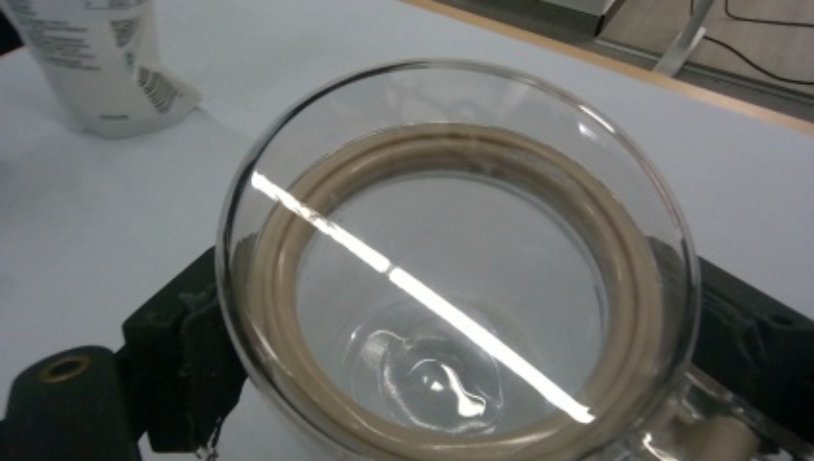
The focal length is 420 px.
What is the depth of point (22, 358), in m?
0.205
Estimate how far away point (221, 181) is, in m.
0.271
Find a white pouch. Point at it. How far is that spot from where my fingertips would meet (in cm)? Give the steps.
Where the fingertips would meet: at (439, 254), depth ≈ 11.2 cm
White pouch: at (89, 37), depth ≈ 24.6 cm
Forward = object depth − fingertip depth = 24.6 − 11.2 = 13.4 cm
Right of the fingertips ≈ -19.7 cm
Down from the fingertips ≈ -12.1 cm
Total distance = √(forward² + right² + down²) = √(13.4² + (-19.7)² + (-12.1)²) = 26.7 cm
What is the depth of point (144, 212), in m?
0.258
